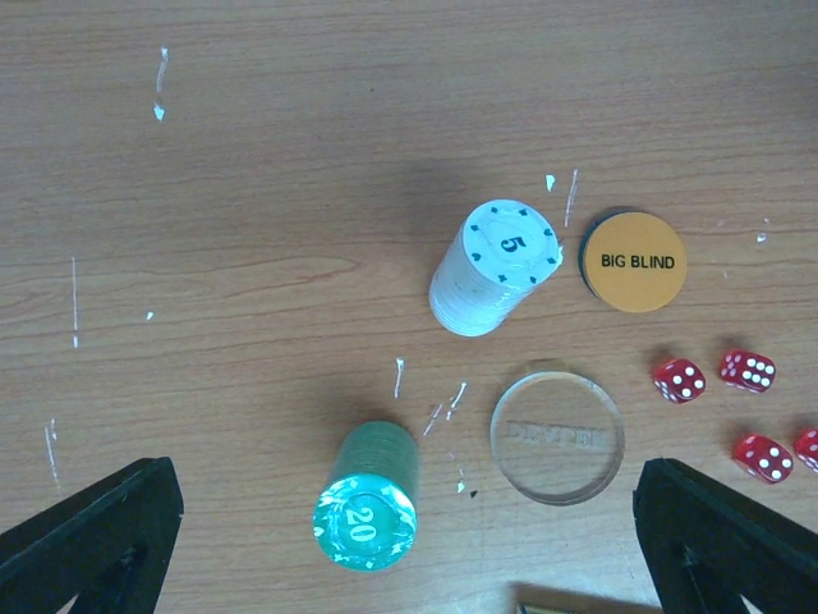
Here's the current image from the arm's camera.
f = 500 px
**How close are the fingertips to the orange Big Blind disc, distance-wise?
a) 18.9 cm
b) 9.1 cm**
a

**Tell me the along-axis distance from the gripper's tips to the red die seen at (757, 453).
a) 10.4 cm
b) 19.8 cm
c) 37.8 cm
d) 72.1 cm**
a

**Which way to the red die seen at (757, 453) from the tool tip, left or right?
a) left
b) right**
b

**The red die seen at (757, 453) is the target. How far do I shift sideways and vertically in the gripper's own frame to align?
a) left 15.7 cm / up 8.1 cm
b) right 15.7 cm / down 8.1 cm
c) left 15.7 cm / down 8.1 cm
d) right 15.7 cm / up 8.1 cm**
b

